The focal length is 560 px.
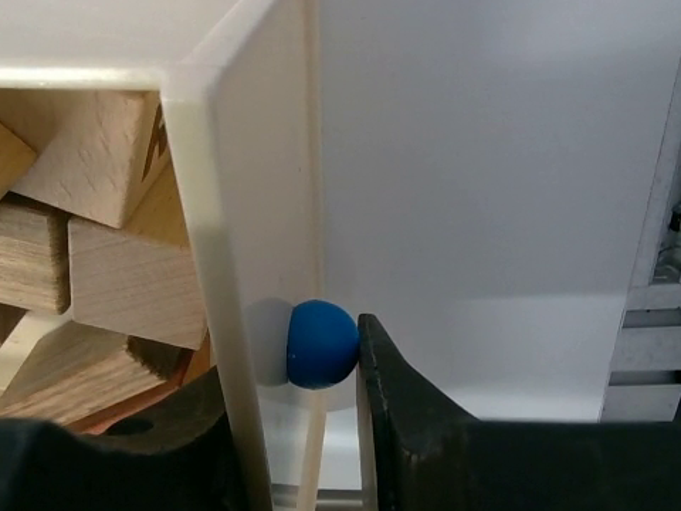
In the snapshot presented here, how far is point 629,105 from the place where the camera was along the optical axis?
0.119 meters

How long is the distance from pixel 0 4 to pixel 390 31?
0.229 ft

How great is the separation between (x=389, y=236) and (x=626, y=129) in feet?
0.198

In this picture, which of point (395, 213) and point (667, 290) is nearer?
point (395, 213)

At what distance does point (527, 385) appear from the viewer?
0.176 m

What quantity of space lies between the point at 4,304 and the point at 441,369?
0.126 metres

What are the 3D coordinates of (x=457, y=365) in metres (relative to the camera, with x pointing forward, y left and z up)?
(0.174, -0.037, -0.034)

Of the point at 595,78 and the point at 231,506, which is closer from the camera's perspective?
the point at 231,506

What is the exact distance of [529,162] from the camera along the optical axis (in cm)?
12.9

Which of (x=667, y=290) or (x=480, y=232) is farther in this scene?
(x=667, y=290)

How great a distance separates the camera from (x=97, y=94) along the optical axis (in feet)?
0.337

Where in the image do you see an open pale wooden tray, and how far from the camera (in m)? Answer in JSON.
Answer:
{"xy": [250, 131], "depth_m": 0.072}

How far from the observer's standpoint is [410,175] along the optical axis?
0.135m

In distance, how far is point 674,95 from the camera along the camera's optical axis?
0.385ft

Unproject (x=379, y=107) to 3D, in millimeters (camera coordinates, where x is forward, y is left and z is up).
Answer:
(125, -9, 33)

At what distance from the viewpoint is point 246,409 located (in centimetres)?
8.1

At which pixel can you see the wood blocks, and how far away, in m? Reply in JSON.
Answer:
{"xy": [91, 159], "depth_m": 0.108}

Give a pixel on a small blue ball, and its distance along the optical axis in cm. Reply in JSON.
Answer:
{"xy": [319, 345], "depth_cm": 11.9}

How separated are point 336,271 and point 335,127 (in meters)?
0.044

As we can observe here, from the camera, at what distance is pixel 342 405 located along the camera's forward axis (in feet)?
0.641
